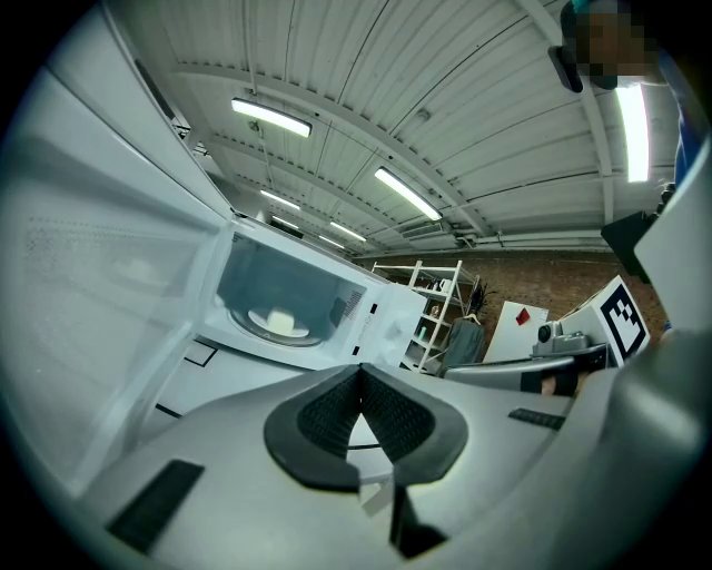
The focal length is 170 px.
How much greater is the camera distance to pixel (295, 183) than to pixel (475, 300)? Use a full sentence.
Answer: Pixel (295, 183) sits deeper in the scene than pixel (475, 300), by 1.06 meters.
How much greater is the camera distance to pixel (361, 166) than to pixel (226, 281)? Use a full sentence.
Answer: Pixel (361, 166) sits deeper in the scene than pixel (226, 281), by 2.10 meters.
What's the camera's distance to pixel (300, 146)? Use a full sentence.
Answer: Looking through the camera, pixel (300, 146) is about 2.35 meters away.
